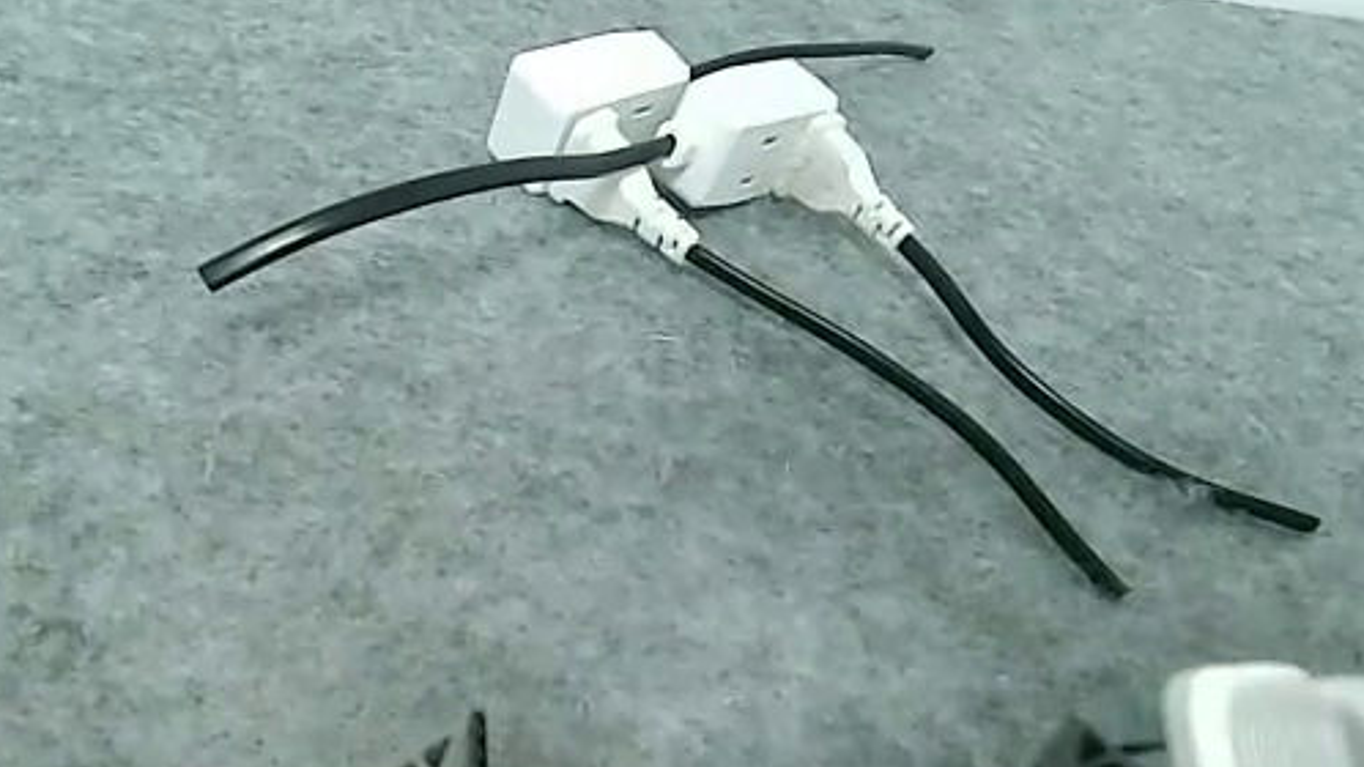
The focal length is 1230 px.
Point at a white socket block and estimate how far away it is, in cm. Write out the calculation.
Position in the image: (628, 72)
Endpoints: (499, 106), (689, 77)
Size in the image = sqrt((689 - 499)^2 + (106 - 77)^2) = 192 px
Physical size ≈ 5.1 cm
Distance = focal length * physical size / size in the image = 1230 * 5.1 / 192 = 32.7 cm
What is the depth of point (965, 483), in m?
0.286
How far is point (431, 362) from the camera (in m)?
0.264
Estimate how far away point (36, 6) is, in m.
0.312
